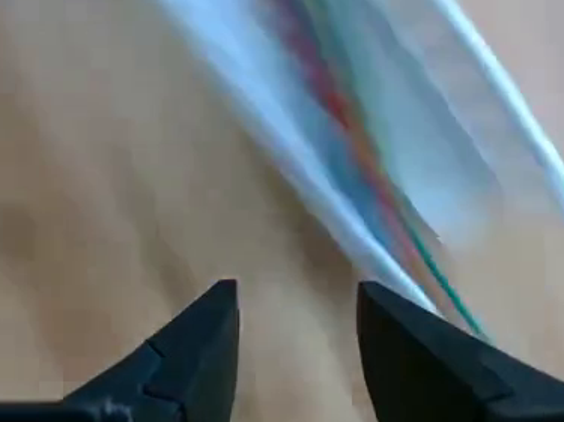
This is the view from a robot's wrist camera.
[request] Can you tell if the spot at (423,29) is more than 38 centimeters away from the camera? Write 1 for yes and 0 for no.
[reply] 0
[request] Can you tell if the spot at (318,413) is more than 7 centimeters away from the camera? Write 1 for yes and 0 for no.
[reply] 1
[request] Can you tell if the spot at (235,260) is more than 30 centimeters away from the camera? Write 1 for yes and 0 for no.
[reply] 0
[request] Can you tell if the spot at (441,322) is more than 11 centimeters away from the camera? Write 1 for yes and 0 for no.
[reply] 0
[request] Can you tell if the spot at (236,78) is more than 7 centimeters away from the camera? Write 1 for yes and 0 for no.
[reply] 1
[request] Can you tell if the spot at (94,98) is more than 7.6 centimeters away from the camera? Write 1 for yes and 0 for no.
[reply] 1
